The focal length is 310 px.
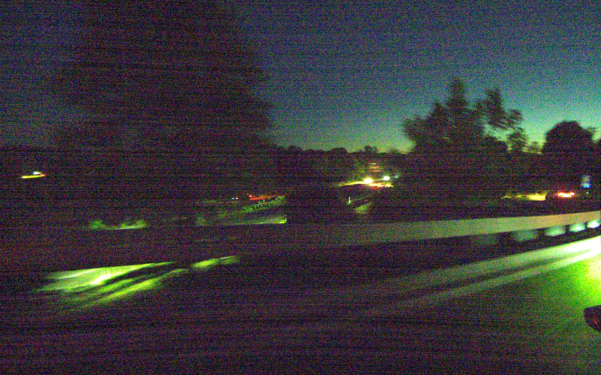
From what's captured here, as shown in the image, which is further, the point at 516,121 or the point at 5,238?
the point at 516,121

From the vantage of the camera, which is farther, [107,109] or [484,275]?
[107,109]

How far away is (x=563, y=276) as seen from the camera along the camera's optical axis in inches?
178

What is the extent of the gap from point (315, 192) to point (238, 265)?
802 inches

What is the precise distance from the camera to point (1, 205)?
20.7ft

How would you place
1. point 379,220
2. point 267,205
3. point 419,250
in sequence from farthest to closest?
point 267,205, point 379,220, point 419,250

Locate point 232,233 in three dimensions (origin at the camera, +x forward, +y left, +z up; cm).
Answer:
(3222, 733, -445)

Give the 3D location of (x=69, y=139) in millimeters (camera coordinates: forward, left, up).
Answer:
(10268, 7753, 1626)

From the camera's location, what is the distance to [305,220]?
22.2 metres

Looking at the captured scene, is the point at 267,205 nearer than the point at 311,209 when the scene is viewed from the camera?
No

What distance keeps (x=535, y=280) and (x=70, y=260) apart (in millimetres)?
9801

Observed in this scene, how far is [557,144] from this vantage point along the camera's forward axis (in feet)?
191

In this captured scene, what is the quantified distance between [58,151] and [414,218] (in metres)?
13.1

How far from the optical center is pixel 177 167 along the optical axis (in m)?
12.6

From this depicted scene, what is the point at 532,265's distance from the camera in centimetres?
403

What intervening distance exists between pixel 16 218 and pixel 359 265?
7012mm

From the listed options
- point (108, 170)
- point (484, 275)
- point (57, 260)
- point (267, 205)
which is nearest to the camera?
point (484, 275)

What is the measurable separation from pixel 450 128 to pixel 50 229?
12.8 metres

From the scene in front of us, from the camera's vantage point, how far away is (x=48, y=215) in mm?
7440

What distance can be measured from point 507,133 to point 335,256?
37.9 ft

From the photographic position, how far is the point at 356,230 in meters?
17.7

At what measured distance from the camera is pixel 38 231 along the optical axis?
6956 millimetres

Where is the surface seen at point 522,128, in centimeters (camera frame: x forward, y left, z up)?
(1080, -770, 206)
